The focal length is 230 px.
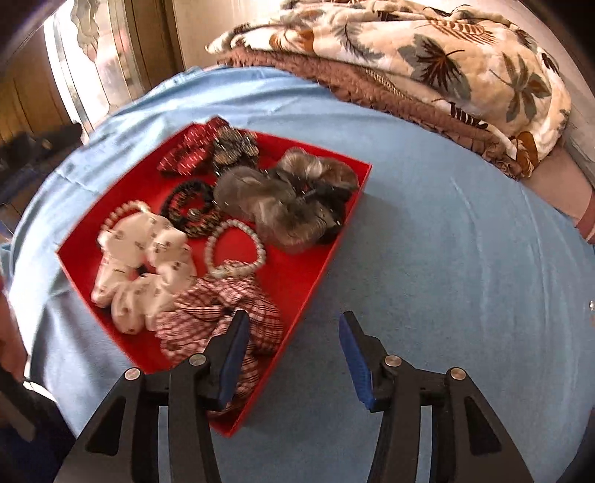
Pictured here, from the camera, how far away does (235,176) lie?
0.140 meters

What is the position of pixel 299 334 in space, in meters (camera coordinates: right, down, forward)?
(0.004, 0.053, 0.148)

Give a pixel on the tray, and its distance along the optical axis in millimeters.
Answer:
(298, 275), 168 millimeters

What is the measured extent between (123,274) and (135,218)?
0.133 feet

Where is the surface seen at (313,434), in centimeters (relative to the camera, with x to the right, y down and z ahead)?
(1.3, 11.1, 11.0)

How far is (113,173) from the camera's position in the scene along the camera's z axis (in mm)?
251

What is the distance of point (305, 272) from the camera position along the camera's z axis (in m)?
0.169

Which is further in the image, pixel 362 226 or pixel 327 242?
pixel 362 226

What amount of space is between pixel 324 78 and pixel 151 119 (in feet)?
1.163

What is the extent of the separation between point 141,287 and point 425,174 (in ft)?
1.067

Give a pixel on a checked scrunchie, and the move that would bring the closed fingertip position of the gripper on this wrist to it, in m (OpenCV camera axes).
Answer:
[223, 316], offset (-0.040, -0.003, -0.010)

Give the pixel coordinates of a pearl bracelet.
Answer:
(257, 245)

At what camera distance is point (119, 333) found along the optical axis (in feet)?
0.399

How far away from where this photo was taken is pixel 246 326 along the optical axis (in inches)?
4.10

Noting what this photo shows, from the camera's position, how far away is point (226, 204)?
141 millimetres

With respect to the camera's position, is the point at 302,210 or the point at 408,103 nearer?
the point at 302,210

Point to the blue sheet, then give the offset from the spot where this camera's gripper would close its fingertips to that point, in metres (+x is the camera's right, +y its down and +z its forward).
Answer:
(446, 260), offset (0.144, -0.032, 0.052)

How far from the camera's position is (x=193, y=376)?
6.5 cm

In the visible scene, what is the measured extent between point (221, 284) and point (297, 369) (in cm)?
7.3

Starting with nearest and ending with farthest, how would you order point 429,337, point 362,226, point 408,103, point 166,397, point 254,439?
point 166,397, point 254,439, point 429,337, point 362,226, point 408,103

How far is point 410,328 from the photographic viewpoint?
149 millimetres
